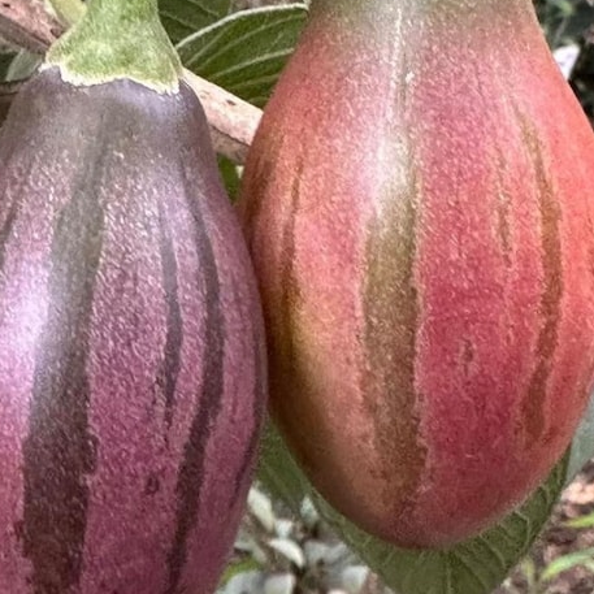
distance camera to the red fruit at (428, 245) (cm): 20
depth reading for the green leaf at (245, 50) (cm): 28
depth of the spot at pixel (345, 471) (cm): 21
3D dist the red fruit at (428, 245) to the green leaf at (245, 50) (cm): 9
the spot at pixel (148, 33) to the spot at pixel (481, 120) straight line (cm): 4
